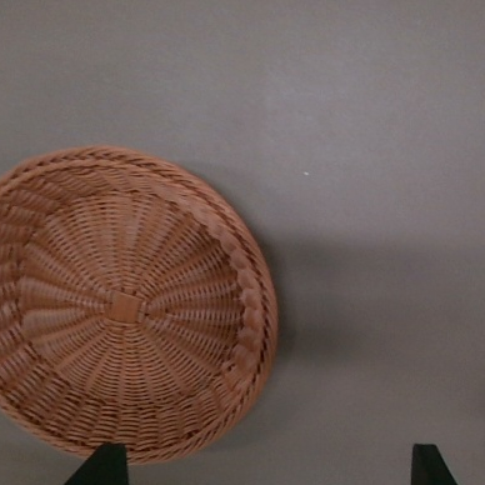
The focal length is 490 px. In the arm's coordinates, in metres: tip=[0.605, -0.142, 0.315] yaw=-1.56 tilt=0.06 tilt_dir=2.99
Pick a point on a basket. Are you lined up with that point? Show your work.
Basket: pixel (113, 296)
Spot straight below the gripper: (298, 276)
Error right in the image: about -0.179 m
Error up in the image: about -0.016 m
Image right, in the arm's axes = (cos(yaw), sin(yaw)) = (cos(-1.56), sin(-1.56)) = (0.011, -1.000)
Image up, in the arm's axes = (-sin(yaw), cos(yaw)) = (1.000, 0.011)
Move = error right * image right + error up * image up = -0.179 * (0.011, -1.000) + (-0.016) * (1.000, 0.011) = (-0.018, 0.179) m
Goal = tip + move = (0.605, -0.142) + (-0.018, 0.179) = (0.587, 0.037) m
Length of the move = sqrt((-0.018)^2 + 0.179^2) = 0.180 m
Lined up (within 0.02 m)? 0.180 >= 0.02, so no
